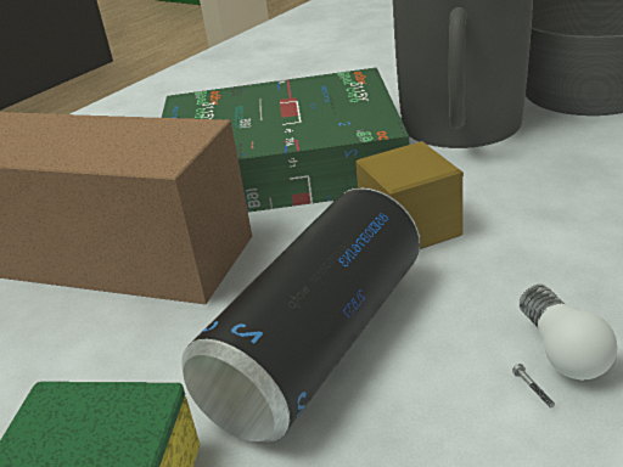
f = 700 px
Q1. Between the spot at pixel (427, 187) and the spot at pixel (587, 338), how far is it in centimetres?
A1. around 12 cm

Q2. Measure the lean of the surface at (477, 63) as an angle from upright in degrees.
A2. around 1 degree

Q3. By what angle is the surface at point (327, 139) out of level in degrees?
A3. around 1 degree

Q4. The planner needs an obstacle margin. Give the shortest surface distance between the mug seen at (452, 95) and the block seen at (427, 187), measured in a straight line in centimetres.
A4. around 5 cm

